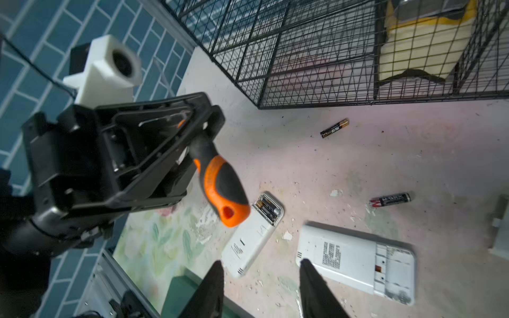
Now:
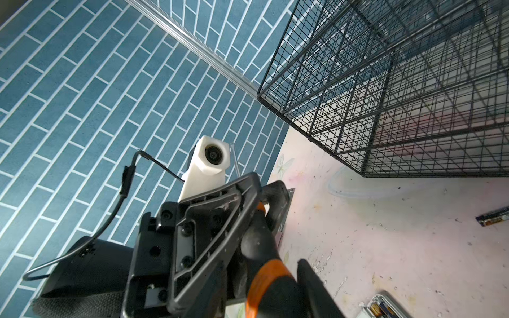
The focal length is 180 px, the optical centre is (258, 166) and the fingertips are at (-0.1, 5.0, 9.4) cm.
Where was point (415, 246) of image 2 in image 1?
[287, 157]
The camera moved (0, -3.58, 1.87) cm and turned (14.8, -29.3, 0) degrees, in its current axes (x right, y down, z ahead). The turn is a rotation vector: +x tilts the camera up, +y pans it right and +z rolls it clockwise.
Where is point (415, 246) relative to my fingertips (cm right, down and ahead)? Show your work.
Same point in image 1: (287, 157)
Lens distortion: small, but non-square pixels can throw off triangulation
Estimated depth ~ 23.6 cm
Right of the camera ~ 20.6 cm
Down from the camera ~ 9.8 cm
Offset = (right, down, depth) - fingertips = (20.6, 9.8, 23.6) - (-0.1, 5.0, 9.4) = (20.7, 4.8, 14.2) cm
Would closing now pinch that exact spot? no
